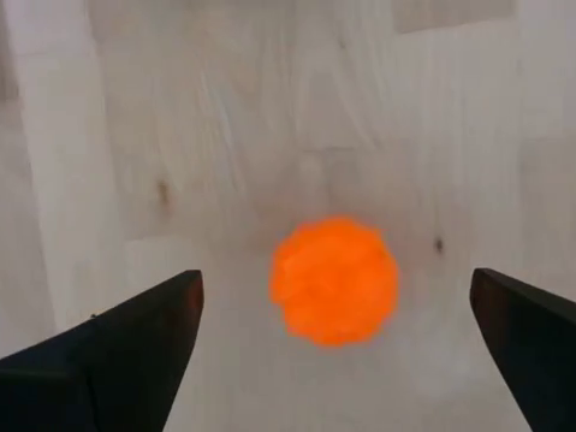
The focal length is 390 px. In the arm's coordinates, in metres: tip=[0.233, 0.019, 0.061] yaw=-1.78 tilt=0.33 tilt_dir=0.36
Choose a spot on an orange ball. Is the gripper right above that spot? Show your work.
Orange ball: pixel (334, 295)
Where the gripper would land: (349, 248)
Error right in the image ≈ -0.007 m
Error up in the image ≈ -0.021 m
Image right, in the arm's axes = (cos(yaw), sin(yaw)) = (cos(-1.78), sin(-1.78)) = (-0.208, -0.978)
Image up, in the arm's axes = (-sin(yaw), cos(yaw)) = (0.978, -0.208)
Move = error right × image right + error up × image up = -0.007 × (-0.208, -0.978) + (-0.021) × (0.978, -0.208) = (-0.019, 0.011) m
New position = tip + move = (0.233, 0.019) + (-0.019, 0.011) = (0.214, 0.030) m
Length of the move = √((-0.019)² + 0.011²) = 0.022 m
Lined up (within 0.02 m)? 0.022 ≥ 0.02, so no
